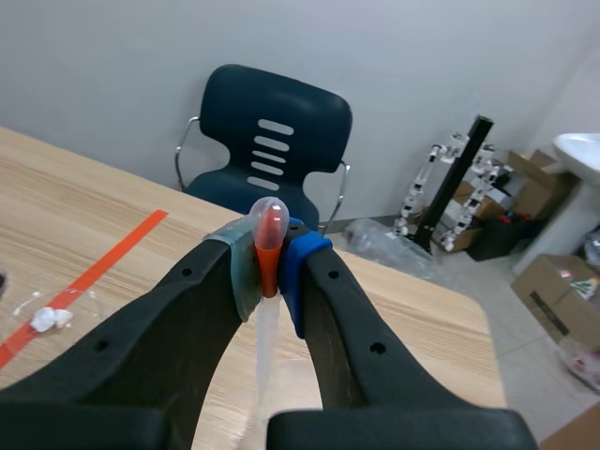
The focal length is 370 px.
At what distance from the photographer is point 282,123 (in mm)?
1091

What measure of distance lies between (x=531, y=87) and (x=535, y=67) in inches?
4.17

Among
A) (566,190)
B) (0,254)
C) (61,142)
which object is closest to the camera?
(0,254)

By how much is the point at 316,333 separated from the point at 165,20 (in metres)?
1.131

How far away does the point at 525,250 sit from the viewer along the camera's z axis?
199.1 cm

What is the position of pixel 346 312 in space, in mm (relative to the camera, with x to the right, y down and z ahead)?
(8, 18, 73)

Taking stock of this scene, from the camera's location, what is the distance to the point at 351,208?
1.817 metres

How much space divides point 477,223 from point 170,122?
5.224 feet

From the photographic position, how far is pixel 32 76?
946mm

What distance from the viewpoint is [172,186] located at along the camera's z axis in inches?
52.14

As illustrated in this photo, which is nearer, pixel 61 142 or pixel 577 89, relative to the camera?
pixel 61 142

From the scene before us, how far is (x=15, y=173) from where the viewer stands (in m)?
0.551

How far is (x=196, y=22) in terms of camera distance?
1017 millimetres

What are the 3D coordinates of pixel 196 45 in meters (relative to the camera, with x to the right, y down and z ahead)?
(-0.318, -0.516, 1.058)

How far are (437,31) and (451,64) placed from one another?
17.9cm

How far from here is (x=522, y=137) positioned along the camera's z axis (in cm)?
203.5

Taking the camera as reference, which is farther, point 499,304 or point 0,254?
point 499,304
